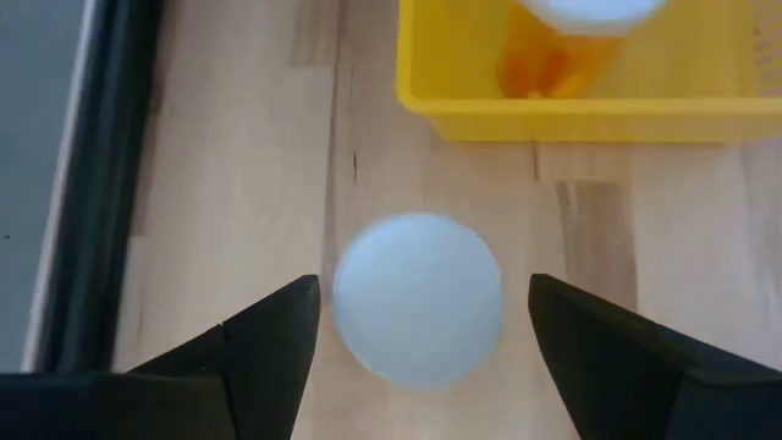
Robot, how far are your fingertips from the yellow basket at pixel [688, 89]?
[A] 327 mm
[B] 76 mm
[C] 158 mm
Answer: [C] 158 mm
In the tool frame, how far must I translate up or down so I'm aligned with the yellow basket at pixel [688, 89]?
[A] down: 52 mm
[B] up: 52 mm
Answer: [B] up: 52 mm
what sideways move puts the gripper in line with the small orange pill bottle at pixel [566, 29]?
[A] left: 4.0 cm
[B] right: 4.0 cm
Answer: [B] right: 4.0 cm
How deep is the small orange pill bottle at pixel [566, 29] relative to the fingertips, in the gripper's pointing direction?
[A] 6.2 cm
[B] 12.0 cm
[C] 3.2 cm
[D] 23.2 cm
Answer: [C] 3.2 cm
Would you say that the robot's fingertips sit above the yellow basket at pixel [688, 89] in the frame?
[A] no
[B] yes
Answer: [A] no
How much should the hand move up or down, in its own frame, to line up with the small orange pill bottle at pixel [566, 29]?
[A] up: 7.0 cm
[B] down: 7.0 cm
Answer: [A] up: 7.0 cm
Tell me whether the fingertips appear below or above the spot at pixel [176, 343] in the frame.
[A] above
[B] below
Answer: [A] above
